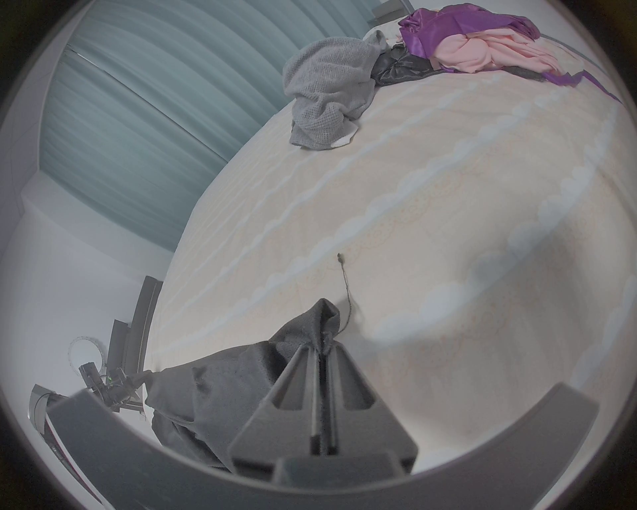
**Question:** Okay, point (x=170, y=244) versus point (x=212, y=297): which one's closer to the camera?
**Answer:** point (x=212, y=297)

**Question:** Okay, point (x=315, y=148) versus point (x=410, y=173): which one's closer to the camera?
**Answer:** point (x=410, y=173)

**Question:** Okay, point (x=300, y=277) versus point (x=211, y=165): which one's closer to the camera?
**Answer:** point (x=300, y=277)

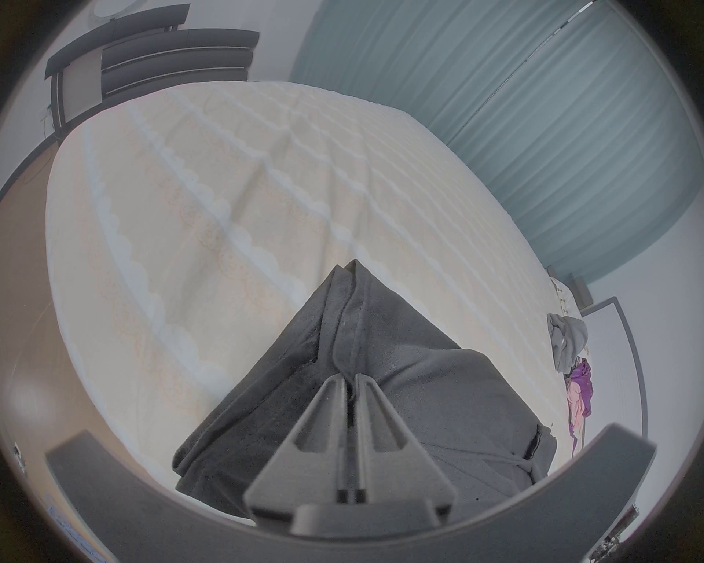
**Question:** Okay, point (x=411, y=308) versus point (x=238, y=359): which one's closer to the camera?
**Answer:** point (x=238, y=359)

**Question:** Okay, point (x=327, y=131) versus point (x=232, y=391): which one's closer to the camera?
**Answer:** point (x=232, y=391)

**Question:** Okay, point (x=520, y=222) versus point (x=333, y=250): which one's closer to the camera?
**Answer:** point (x=333, y=250)

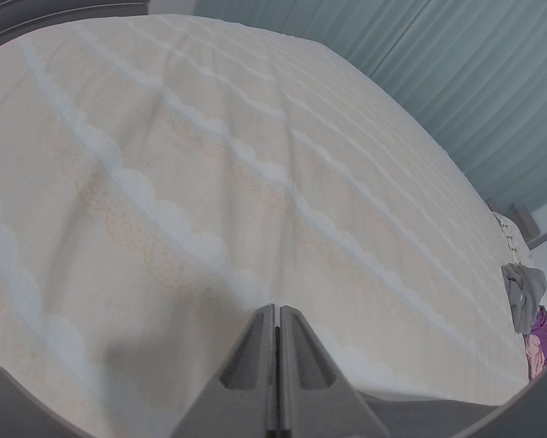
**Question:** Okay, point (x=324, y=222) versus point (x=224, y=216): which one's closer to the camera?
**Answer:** point (x=224, y=216)

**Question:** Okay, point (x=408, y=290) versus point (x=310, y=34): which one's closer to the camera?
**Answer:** point (x=408, y=290)

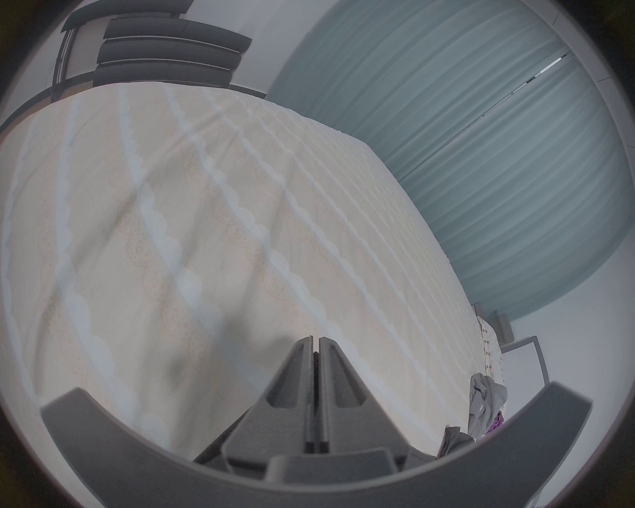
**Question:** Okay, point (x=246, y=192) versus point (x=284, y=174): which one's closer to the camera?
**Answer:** point (x=246, y=192)

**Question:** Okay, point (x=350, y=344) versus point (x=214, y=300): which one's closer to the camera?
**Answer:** point (x=214, y=300)

